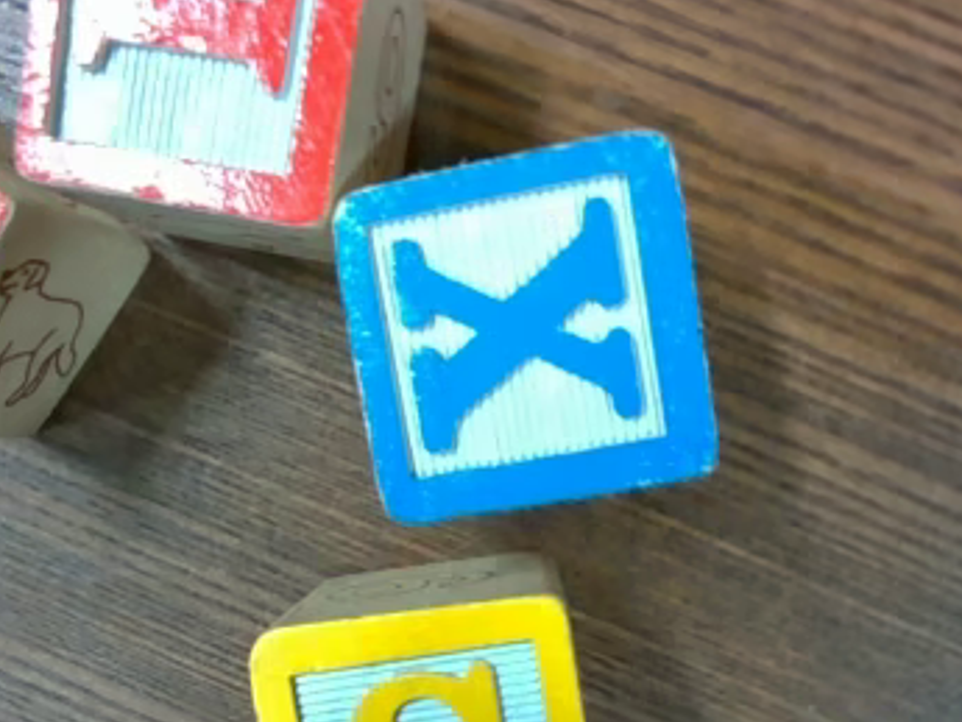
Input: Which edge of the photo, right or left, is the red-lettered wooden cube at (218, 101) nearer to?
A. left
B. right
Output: A
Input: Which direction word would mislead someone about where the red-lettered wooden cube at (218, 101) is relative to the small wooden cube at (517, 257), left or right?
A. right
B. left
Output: A
